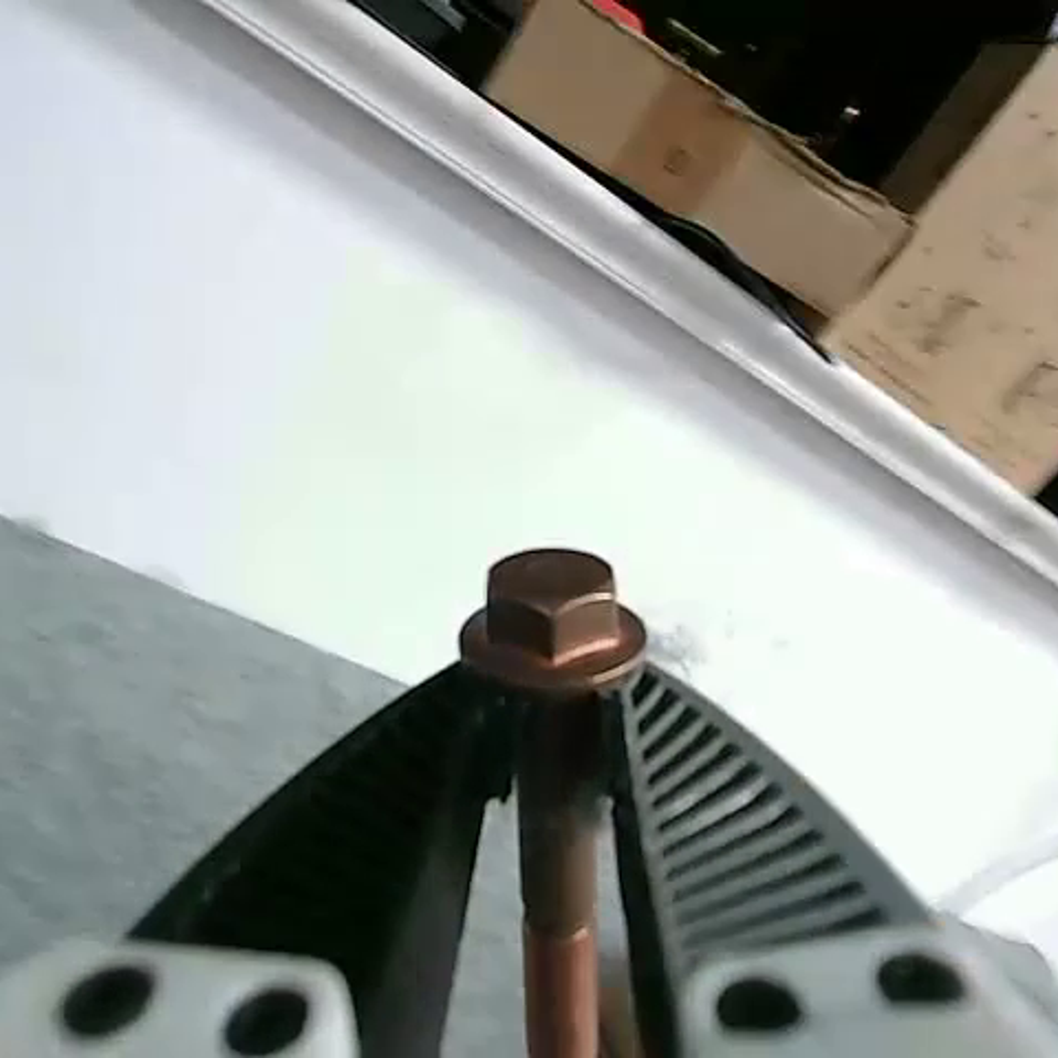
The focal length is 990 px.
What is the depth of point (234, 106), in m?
0.440
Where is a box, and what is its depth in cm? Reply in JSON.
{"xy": [618, 100], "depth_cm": 44.3}
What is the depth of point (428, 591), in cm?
55.4
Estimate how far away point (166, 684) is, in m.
0.461
